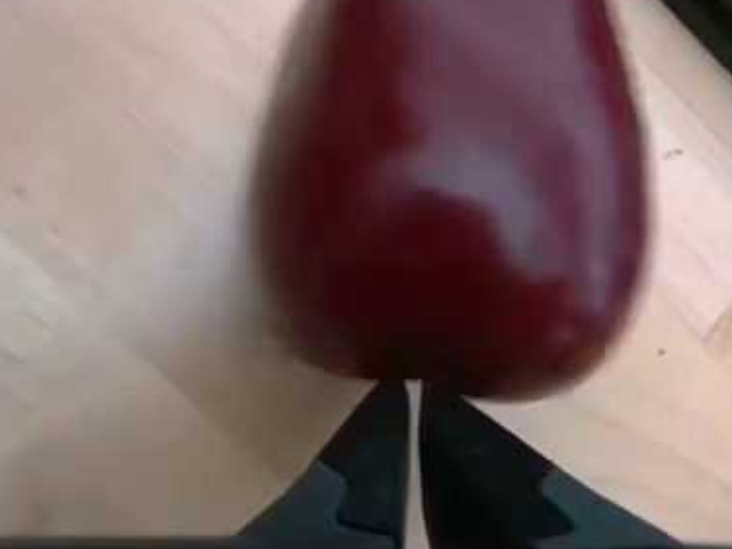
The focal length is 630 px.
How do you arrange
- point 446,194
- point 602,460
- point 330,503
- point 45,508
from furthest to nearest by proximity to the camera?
point 602,460 → point 45,508 → point 446,194 → point 330,503

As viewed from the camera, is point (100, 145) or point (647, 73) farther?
point (647, 73)

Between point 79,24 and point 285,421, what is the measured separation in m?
0.098

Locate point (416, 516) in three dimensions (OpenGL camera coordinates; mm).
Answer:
(11, -54, -141)

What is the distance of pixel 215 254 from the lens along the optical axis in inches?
5.49

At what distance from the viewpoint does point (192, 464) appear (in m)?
0.132

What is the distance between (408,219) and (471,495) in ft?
0.126

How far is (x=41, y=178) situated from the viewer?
13.4cm

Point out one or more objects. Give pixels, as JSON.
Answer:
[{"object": "dark red apple", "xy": [451, 157]}]

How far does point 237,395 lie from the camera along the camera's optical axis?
0.136 meters

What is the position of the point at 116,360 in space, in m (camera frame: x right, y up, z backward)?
(-0.052, -0.018, -0.132)

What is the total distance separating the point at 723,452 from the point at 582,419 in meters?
0.040

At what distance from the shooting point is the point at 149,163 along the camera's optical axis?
13.9 centimetres

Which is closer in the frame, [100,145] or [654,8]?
[100,145]

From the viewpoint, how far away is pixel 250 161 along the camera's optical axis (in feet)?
0.468

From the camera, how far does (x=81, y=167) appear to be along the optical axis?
0.445 feet

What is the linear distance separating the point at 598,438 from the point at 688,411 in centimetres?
2.6

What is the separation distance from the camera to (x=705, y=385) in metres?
0.161
